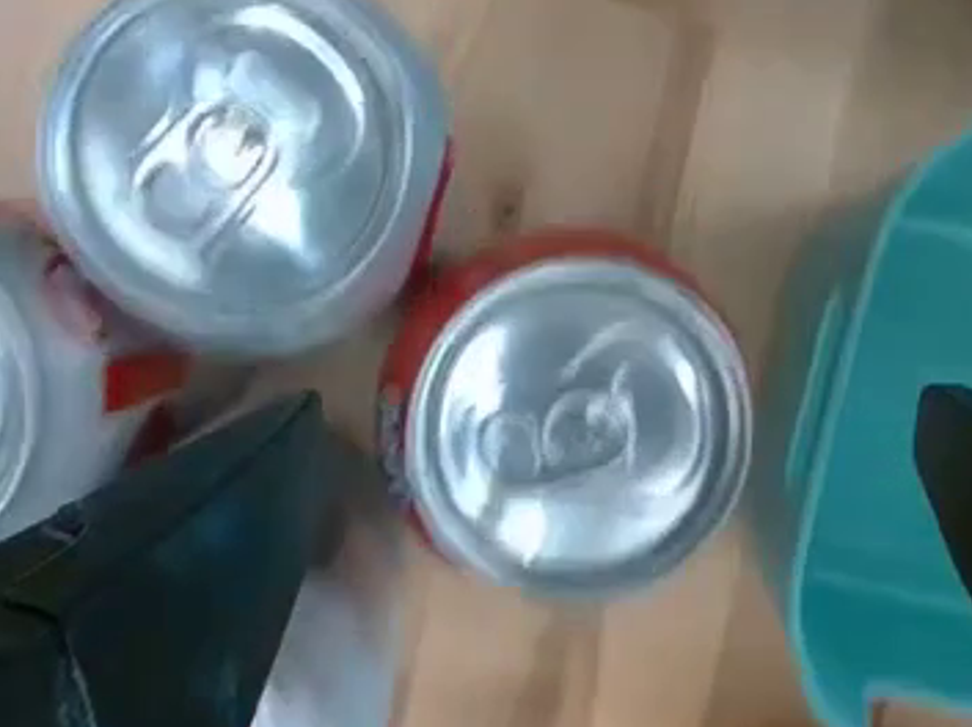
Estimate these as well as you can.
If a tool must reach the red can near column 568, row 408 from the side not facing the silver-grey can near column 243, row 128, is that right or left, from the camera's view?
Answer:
Right
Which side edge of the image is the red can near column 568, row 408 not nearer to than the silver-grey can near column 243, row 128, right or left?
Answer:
Left
